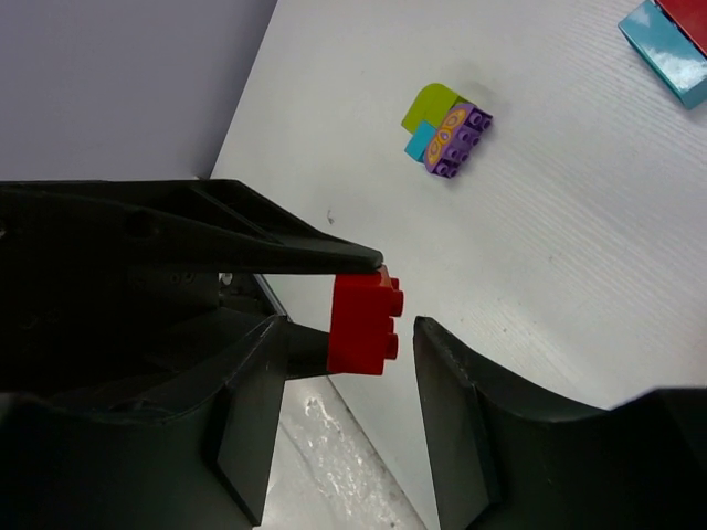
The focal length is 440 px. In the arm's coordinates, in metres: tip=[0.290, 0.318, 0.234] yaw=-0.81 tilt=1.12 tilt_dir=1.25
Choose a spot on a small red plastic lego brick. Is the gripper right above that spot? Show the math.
Small red plastic lego brick: pixel (367, 304)
Going straight down, the gripper lands at: (349, 324)
Offset right in the picture ≈ 0.009 m
Offset up in the picture ≈ 0.007 m
Picture right, in the arm's axes = (cos(yaw), sin(yaw)) = (cos(-0.81), sin(-0.81)) = (0.689, -0.724)
Picture up, in the arm's axes = (-sin(yaw), cos(yaw)) = (0.724, 0.689)
Move = offset right × picture right + offset up × picture up = 0.009 × (0.689, -0.724) + 0.007 × (0.724, 0.689) = (0.011, -0.002) m
New position = tip + move = (0.290, 0.318) + (0.011, -0.002) = (0.301, 0.316) m
Length of the move = √(0.011² + (-0.002)²) = 0.011 m
Lined up (within 0.02 m)? 0.011 < 0.02, so yes
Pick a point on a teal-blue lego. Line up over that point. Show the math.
Teal-blue lego: pixel (423, 135)
Going straight down, the gripper lands at: (349, 324)
Offset right in the picture ≈ -0.105 m (as if seen from straight overhead; perspective puts the point's pixel right of the landing spot)
Offset up in the picture ≈ 0.143 m
Picture right, in the arm's axes = (cos(yaw), sin(yaw)) = (cos(-0.81), sin(-0.81)) = (0.689, -0.724)
Picture up, in the arm's axes = (-sin(yaw), cos(yaw)) = (0.724, 0.689)
Move = offset right × picture right + offset up × picture up = -0.105 × (0.689, -0.724) + 0.143 × (0.724, 0.689) = (0.031, 0.175) m
New position = tip + move = (0.290, 0.318) + (0.031, 0.175) = (0.321, 0.493) m
Length of the move = √(0.031² + 0.175²) = 0.178 m
Lined up before moving (within 0.02 m)? 0.178 ≥ 0.02, so no
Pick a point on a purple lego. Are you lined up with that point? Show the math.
Purple lego: pixel (462, 127)
Going straight down, the gripper lands at: (349, 324)
Offset right in the picture ≈ -0.070 m (as if seen from straight overhead; perspective puts the point's pixel right of the landing spot)
Offset up in the picture ≈ 0.141 m
Picture right, in the arm's axes = (cos(yaw), sin(yaw)) = (cos(-0.81), sin(-0.81)) = (0.689, -0.724)
Picture up, in the arm's axes = (-sin(yaw), cos(yaw)) = (0.724, 0.689)
Move = offset right × picture right + offset up × picture up = -0.070 × (0.689, -0.724) + 0.141 × (0.724, 0.689) = (0.054, 0.148) m
New position = tip + move = (0.290, 0.318) + (0.054, 0.148) = (0.344, 0.466) m
Length of the move = √(0.054² + 0.148²) = 0.158 m
Lined up (within 0.02 m)? 0.158 ≥ 0.02, so no
